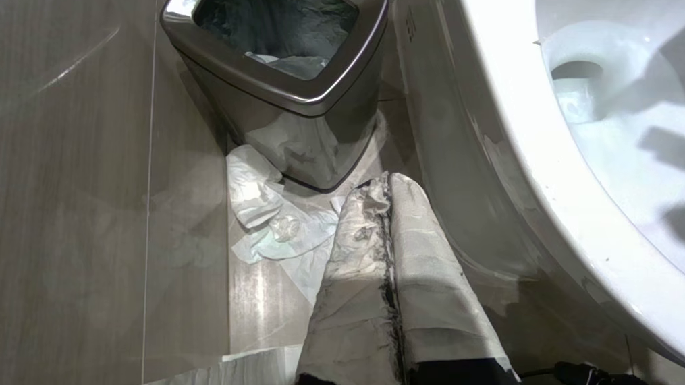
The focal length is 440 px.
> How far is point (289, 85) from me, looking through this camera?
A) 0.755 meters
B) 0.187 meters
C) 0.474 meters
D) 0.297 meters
C
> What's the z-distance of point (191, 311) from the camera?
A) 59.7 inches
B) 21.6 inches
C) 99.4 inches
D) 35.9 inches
B
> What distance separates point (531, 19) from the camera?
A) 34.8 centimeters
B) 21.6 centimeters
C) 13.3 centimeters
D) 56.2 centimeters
A
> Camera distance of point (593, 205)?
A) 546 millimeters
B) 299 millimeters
B
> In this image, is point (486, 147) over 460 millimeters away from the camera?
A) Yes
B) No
B
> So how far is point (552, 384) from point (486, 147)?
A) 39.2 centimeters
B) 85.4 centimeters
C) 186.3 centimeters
A
